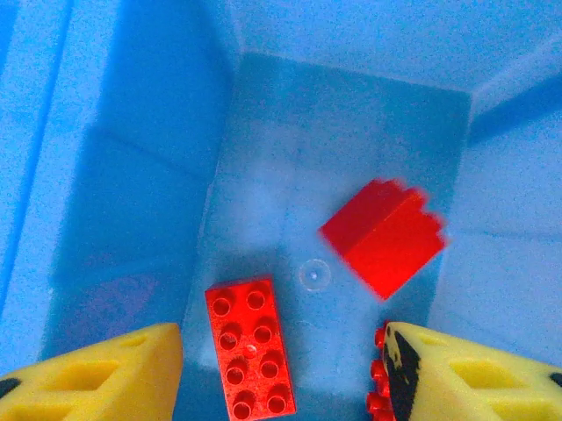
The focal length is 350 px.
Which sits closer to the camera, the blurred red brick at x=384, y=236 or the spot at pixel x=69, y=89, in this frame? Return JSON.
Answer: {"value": "spot at pixel x=69, y=89"}
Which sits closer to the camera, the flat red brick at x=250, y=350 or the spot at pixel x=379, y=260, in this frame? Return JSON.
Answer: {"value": "spot at pixel x=379, y=260"}
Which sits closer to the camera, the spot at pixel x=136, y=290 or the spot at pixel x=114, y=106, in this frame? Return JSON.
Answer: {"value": "spot at pixel x=114, y=106"}
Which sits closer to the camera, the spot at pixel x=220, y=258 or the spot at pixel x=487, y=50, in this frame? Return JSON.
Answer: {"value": "spot at pixel x=487, y=50"}
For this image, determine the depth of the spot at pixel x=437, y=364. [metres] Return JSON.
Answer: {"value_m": 0.067}
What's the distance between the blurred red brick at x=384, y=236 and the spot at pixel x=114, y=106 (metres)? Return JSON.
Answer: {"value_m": 0.098}
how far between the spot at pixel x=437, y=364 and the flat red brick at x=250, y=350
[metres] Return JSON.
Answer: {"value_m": 0.109}
